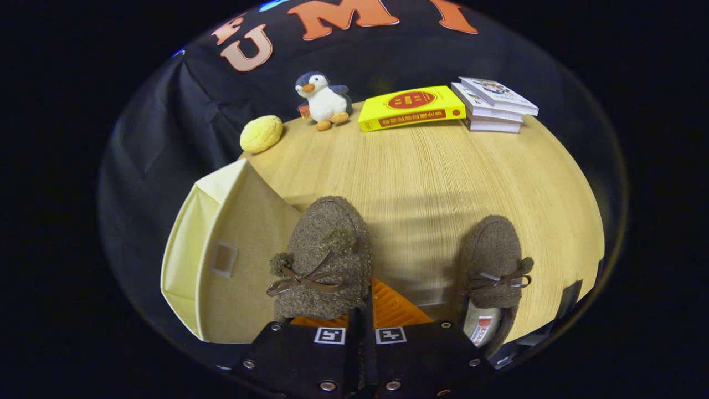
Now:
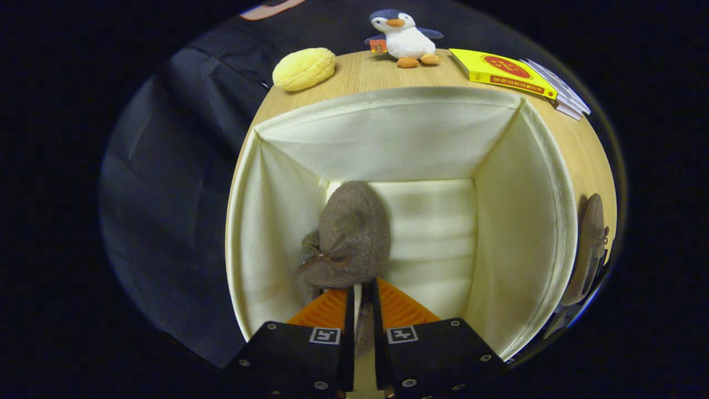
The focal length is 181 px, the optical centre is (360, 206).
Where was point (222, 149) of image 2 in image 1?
hidden
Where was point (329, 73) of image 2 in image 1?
[274, 140]
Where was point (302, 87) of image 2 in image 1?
[257, 150]
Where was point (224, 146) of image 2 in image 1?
hidden
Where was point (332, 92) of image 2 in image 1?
[271, 154]
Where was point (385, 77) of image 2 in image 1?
[304, 140]
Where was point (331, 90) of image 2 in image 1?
[271, 153]
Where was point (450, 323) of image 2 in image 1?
on the gripper
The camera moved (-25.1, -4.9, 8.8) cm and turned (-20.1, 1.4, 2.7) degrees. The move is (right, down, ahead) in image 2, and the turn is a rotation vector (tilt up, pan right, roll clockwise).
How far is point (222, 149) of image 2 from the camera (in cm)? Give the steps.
Match in image 1: hidden, so can't triangulate
Depth by eye ~ 65.2 cm
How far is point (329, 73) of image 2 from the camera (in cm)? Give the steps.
Match in image 1: (274, 140)
Lens distortion: too large to triangulate
Depth by eye ~ 31.9 cm
